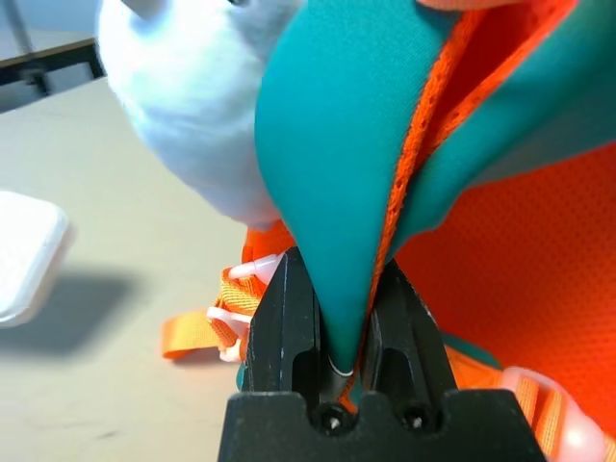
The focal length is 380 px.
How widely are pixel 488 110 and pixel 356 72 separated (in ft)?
0.084

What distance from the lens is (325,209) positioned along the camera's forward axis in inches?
3.20

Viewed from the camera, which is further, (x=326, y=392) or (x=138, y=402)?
(x=138, y=402)

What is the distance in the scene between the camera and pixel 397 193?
0.075 m

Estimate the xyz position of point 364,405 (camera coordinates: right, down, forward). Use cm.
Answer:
(1.1, 2.9, 6.4)

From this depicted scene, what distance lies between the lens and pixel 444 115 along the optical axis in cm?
7.3

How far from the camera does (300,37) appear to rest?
0.232 ft

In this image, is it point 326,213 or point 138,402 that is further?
point 138,402

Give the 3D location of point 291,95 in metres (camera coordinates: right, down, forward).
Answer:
(-0.002, -0.027, 0.075)

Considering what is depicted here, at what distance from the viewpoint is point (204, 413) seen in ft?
0.831

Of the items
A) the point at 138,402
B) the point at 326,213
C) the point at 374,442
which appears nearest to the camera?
the point at 374,442

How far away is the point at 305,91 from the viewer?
7.3cm

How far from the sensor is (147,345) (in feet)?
0.982

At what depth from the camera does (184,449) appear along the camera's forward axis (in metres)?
0.235

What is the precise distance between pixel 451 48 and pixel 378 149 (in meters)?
0.021

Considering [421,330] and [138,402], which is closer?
[421,330]

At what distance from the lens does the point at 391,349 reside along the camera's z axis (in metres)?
0.079

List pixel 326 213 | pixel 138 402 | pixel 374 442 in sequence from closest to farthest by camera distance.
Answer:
pixel 374 442 → pixel 326 213 → pixel 138 402

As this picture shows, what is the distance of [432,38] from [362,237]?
0.039 meters

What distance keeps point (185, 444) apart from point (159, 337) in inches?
3.65

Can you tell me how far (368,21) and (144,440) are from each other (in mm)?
268

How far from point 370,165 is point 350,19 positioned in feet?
0.085

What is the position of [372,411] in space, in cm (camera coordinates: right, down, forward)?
(1.2, 3.0, 6.3)
